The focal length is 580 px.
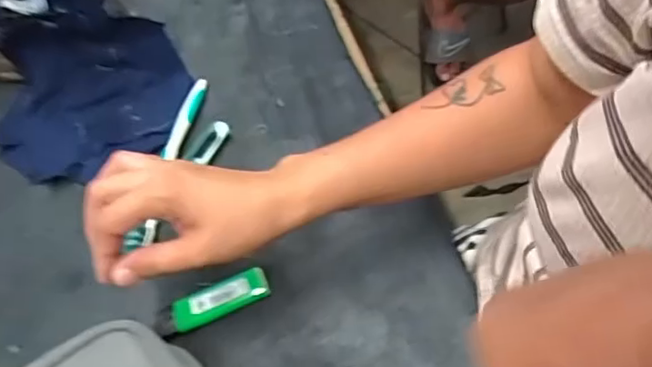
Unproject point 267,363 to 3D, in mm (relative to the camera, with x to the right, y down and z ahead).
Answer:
(-40, 128, 418)

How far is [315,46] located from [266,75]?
5.4 centimetres

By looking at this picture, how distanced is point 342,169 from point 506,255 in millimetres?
134

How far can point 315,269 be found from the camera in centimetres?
44.4

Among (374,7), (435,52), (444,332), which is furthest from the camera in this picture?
(374,7)

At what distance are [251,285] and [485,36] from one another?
132.7 cm

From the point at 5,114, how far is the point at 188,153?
18.4cm

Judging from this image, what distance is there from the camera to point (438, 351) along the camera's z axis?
397 mm

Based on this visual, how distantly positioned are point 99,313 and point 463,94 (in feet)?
1.017

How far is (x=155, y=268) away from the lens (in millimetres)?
357

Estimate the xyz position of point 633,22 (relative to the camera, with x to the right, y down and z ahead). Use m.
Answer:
(0.134, -0.071, 0.241)

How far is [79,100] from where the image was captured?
1.783 feet

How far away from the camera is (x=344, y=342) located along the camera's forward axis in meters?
0.414

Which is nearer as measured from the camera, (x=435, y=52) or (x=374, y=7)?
(x=435, y=52)

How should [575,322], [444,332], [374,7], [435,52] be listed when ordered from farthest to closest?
1. [374,7]
2. [435,52]
3. [444,332]
4. [575,322]

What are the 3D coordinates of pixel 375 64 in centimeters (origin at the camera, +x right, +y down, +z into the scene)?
(13.1, -31.4, 151.6)

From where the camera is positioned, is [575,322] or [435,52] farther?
[435,52]

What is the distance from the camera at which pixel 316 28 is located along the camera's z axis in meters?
0.560

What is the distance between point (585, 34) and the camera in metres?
0.276

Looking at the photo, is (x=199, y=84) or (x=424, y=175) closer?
(x=424, y=175)

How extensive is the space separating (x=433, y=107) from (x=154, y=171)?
0.180 m

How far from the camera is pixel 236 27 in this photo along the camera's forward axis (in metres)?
0.581

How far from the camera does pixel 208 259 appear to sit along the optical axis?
35.1cm
